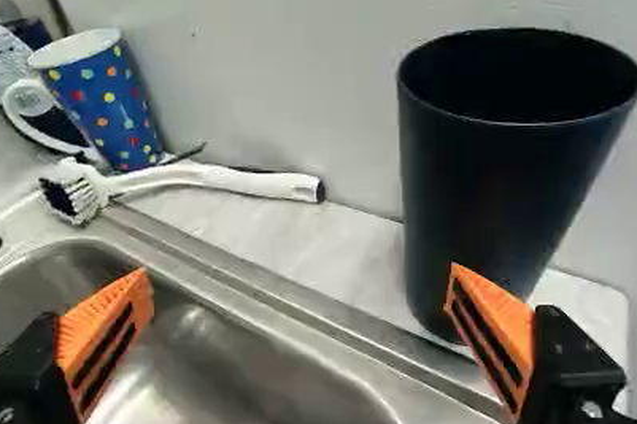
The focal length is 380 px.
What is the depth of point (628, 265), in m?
0.238
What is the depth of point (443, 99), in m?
0.195
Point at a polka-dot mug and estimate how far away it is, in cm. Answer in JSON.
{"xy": [84, 72], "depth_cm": 34.7}
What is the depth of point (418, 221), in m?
0.190
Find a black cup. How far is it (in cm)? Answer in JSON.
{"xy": [509, 169], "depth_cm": 13.6}
